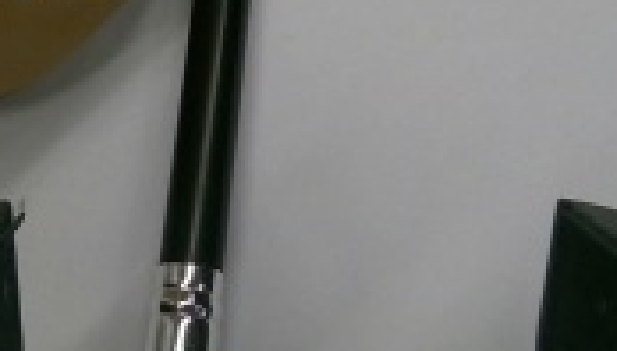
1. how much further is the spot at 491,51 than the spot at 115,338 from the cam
Depth difference is 3.0 cm.
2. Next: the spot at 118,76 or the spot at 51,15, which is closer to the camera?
The spot at 51,15, by the look of it.
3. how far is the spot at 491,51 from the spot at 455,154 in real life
Roughly 2.5 cm.
